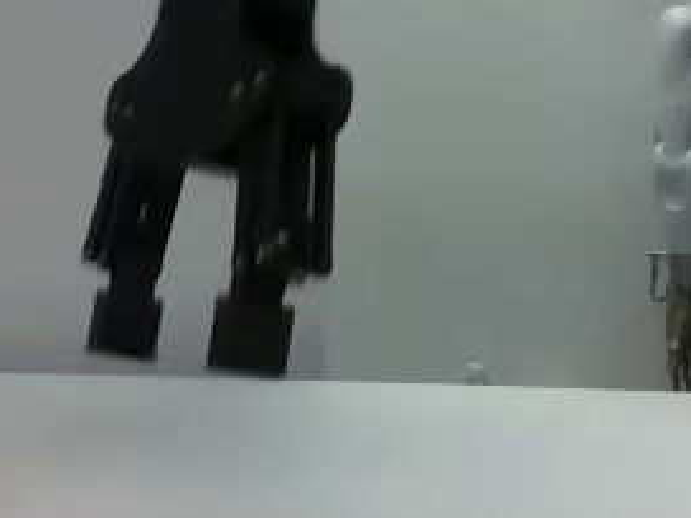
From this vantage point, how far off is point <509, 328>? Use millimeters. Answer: About 2422 mm.
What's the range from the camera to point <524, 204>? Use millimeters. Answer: About 2371 mm.
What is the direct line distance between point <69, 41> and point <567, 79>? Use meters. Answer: About 1.602 m.
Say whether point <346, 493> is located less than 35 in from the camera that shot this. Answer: Yes.
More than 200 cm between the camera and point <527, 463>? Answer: No.
